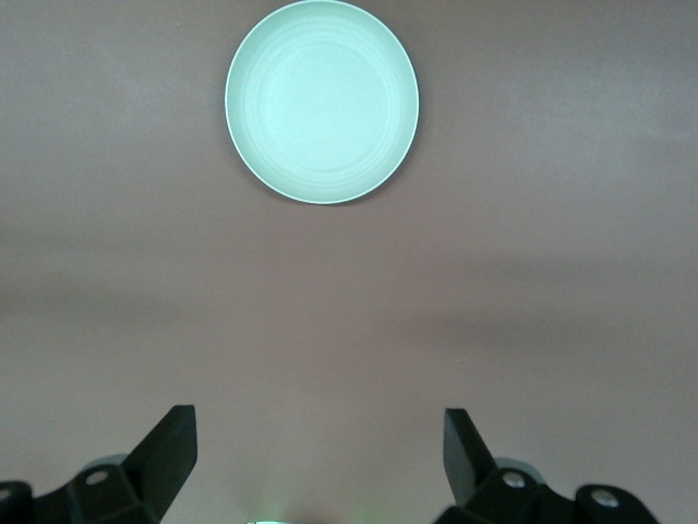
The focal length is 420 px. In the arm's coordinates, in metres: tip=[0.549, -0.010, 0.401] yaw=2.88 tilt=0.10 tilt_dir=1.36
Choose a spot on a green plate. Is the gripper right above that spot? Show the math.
Green plate: at (322, 100)
Where the gripper would land: (338, 243)
Error right in the image: about -0.017 m
Error up in the image: about 0.176 m
Image right, in the arm's axes = (cos(yaw), sin(yaw)) = (cos(2.88), sin(2.88)) = (-0.966, 0.259)
Image up, in the arm's axes = (-sin(yaw), cos(yaw)) = (-0.259, -0.966)
Move = error right * image right + error up * image up = -0.017 * (-0.966, 0.259) + 0.176 * (-0.259, -0.966) = (-0.029, -0.174) m
Target = tip + move = (0.549, -0.010) + (-0.029, -0.174) = (0.520, -0.184) m
Distance to move = sqrt((-0.029)^2 + (-0.174)^2) = 0.176 m
Lined up (within 0.02 m)? 0.176 >= 0.02, so no
